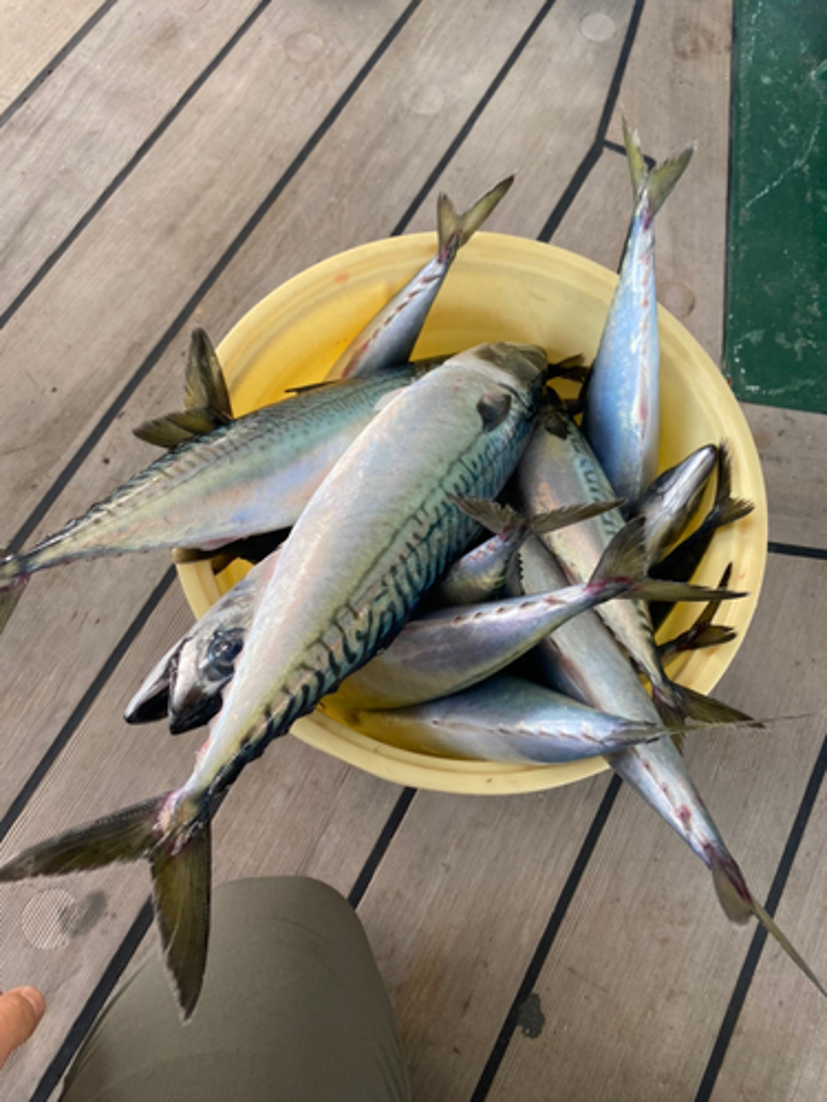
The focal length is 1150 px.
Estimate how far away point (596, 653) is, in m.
0.572
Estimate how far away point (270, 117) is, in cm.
80.5
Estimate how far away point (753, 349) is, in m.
0.767
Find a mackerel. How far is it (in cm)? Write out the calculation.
Pixel: (411, 653)
Endpoints: (133, 701), (737, 596)
Size in the image = √((737 − 133)² + (701 − 596)²) = 613 px
Physical size ≈ 28.1 cm
Distance = focal length × physical size / size in the image = 1150 × 28.1 / 613 = 52.7 cm
